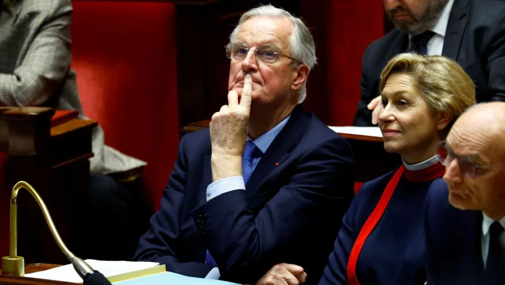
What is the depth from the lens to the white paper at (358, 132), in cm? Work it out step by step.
Opposite edges: (333, 130), (381, 131)
Physical size across the line of sight ≈ 12.3 cm
Apparent size = √((381 - 333)² + (131 - 130)²) = 48 px
Focal length ≈ 3340 px
Distance = focal length · physical size / apparent size = 3340 · 12.3 / 48 = 855.9 cm
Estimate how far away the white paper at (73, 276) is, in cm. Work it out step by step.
Opposite edges: (24, 276), (158, 263)
Physical size across the line of sight ≈ 31.5 cm
Apparent size = √((158 - 24)² + (276 - 263)²) = 135 px
Distance = focal length · physical size / apparent size = 3340 · 31.5 / 135 = 779.3 cm
